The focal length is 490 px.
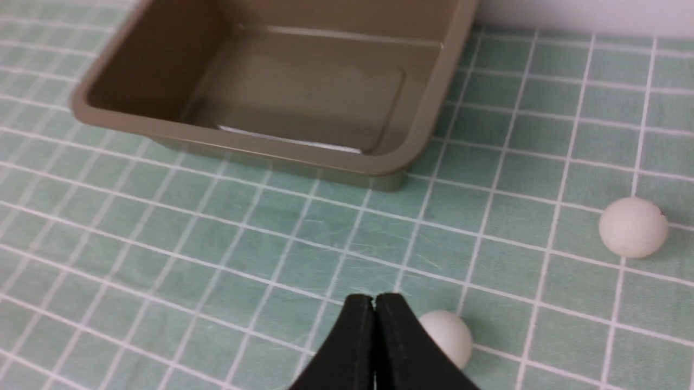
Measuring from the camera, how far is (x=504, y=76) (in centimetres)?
41.3

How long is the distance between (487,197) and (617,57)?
16.4 cm

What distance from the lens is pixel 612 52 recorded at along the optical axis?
1.324 ft

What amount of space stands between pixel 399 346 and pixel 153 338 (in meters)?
0.33

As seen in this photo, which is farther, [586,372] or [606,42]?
[606,42]

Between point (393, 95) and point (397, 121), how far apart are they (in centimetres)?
2.8

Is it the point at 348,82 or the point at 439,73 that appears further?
the point at 348,82

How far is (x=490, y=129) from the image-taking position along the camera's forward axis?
39.4 centimetres

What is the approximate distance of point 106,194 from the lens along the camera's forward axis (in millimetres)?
438

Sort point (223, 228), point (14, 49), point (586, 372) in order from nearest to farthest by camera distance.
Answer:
point (586, 372) < point (223, 228) < point (14, 49)

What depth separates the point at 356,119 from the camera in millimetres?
433

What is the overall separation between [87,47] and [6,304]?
0.28m

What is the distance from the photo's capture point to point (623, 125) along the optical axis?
37.5 cm

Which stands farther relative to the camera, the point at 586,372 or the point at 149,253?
the point at 149,253

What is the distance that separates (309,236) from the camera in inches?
15.06

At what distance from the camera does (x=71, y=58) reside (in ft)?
1.72

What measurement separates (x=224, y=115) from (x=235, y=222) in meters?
0.12

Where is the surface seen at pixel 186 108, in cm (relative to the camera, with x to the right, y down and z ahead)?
(-16.2, -9.1, 46.7)

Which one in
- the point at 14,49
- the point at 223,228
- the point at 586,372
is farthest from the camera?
the point at 14,49

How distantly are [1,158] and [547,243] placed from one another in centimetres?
50.4

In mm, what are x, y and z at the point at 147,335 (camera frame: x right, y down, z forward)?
(-159, 99, 372)

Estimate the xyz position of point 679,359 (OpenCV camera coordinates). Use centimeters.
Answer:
(20.1, 9.7, 30.7)

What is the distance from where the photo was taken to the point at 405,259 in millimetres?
360
